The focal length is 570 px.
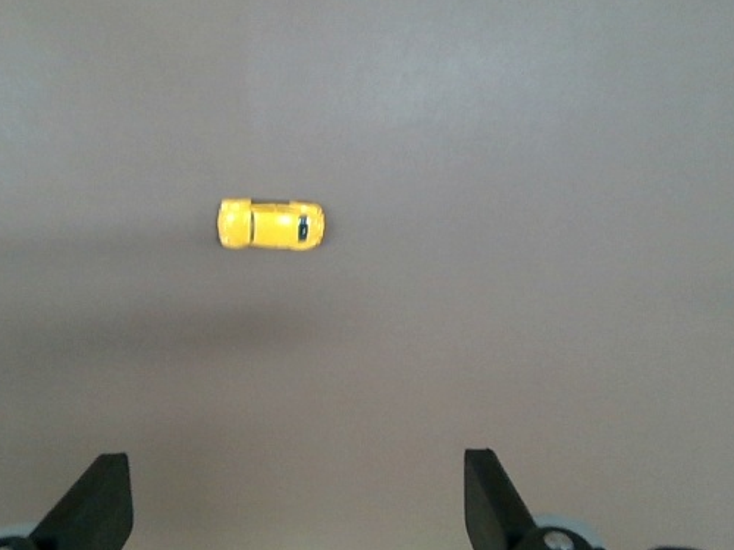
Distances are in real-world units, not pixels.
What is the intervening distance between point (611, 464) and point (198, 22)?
64.5 centimetres

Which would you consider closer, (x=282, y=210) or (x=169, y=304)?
(x=282, y=210)

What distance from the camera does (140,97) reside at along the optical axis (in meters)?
0.55

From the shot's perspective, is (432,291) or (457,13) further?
(432,291)

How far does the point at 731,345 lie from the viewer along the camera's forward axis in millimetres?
630

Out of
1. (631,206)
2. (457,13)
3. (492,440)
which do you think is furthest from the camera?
(492,440)

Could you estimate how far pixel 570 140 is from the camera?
573 mm

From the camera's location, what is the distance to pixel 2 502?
2.104 feet

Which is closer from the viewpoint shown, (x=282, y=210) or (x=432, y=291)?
(x=282, y=210)

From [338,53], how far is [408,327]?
0.950 feet

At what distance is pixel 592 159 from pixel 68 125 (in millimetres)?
529

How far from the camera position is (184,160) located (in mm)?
563

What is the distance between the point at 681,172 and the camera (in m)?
0.58

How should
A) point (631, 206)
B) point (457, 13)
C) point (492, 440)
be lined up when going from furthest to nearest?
point (492, 440), point (631, 206), point (457, 13)

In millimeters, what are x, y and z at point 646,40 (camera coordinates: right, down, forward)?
(270, -228, 552)

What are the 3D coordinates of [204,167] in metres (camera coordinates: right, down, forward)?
(-0.165, -0.109, 0.565)

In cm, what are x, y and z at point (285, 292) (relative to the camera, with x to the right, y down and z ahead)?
(-8.7, 1.8, 60.0)

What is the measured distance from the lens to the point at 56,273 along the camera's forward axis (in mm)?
585

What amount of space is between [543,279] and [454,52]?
250 millimetres

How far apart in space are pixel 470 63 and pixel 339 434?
1.364ft

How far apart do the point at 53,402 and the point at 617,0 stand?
2.359ft

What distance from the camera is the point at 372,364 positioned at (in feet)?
2.04

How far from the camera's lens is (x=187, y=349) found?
610 mm
